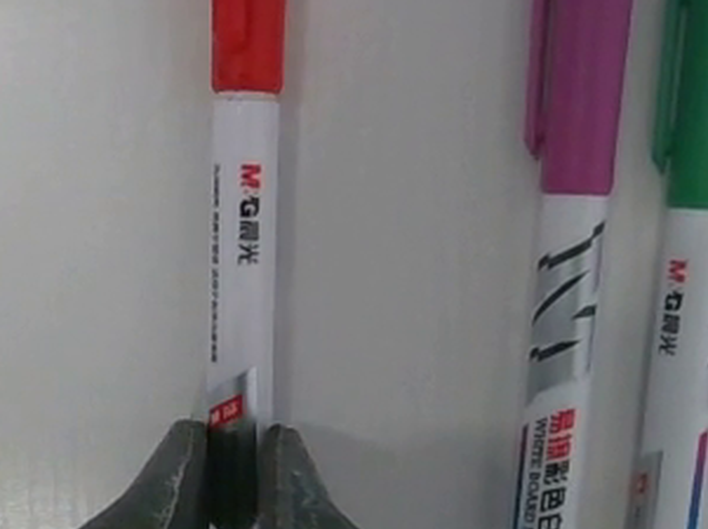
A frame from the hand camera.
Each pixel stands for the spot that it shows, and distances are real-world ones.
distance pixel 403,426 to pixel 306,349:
21mm
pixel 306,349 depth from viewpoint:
153mm
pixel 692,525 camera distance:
155mm
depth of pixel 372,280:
154mm
